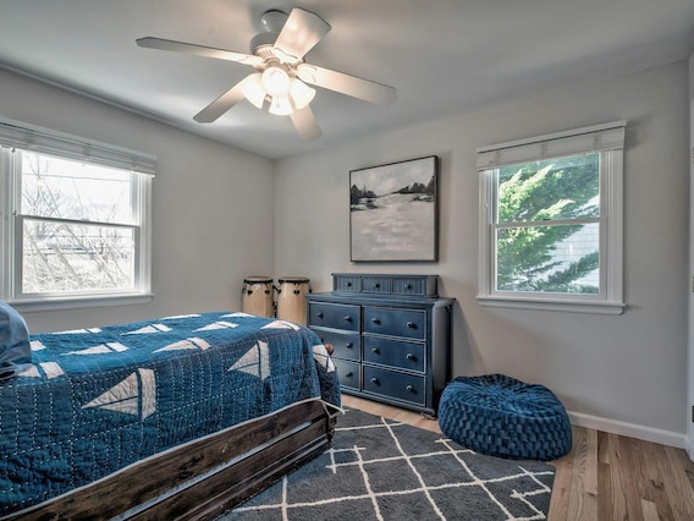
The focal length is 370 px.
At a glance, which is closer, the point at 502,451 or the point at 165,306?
the point at 502,451

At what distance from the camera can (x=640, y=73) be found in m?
2.37

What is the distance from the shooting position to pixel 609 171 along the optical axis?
247 cm

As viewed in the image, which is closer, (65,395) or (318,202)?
(65,395)

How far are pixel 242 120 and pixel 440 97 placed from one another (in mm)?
1730

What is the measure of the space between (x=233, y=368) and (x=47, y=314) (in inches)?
74.9

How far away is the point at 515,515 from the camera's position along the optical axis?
1.66 m

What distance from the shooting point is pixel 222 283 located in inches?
157

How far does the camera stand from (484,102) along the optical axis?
2.90m

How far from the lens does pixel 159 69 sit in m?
2.47

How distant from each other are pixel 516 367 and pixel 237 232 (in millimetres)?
3058

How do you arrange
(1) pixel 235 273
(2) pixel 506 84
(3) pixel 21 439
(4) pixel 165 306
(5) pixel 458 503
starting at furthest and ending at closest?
(1) pixel 235 273 > (4) pixel 165 306 > (2) pixel 506 84 > (5) pixel 458 503 > (3) pixel 21 439

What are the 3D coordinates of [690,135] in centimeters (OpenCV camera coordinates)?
(208, -76, 215)

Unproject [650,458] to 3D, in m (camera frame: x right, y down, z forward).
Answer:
(1.81, 1.17, 2.13)

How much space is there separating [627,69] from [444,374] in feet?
8.20

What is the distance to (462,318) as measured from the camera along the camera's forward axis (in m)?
3.09

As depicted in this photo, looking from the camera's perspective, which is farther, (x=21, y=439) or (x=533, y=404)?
(x=533, y=404)

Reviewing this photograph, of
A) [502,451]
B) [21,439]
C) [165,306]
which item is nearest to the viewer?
[21,439]

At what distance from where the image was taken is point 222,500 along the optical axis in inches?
66.2

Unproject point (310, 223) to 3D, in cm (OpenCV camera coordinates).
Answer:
(-41, -43, 421)

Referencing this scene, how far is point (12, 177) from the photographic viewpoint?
2.61m

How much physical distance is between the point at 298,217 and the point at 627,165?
10.2 feet

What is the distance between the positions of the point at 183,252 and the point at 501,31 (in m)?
3.16
